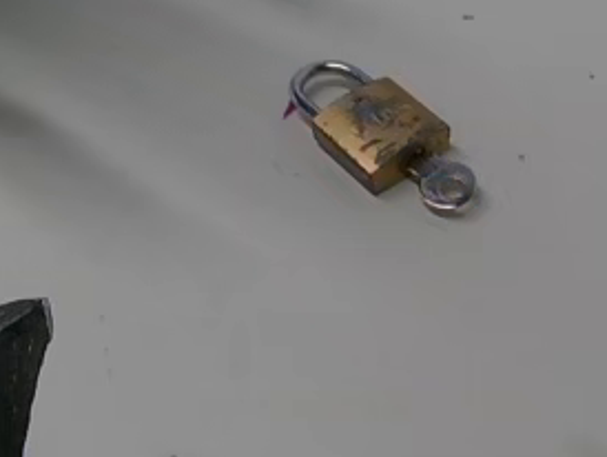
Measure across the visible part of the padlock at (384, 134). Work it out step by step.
Actual size ≈ 2.2 cm
Edge pixels: (352, 175), (413, 99)
Size in pixels = √((413 − 352)² + (175 − 99)²) = 97 px
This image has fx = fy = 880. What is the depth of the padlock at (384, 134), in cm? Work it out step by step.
Depth = focal length × actual size / size in pixels = 880 × 2.2 / 97 = 20.0 cm
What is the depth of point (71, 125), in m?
0.21
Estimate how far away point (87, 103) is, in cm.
21.5
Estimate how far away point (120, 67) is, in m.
0.22
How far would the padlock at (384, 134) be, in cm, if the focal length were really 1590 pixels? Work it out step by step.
Depth = focal length × actual size / size in pixels = 1590 × 2.2 / 97 = 36.1 cm
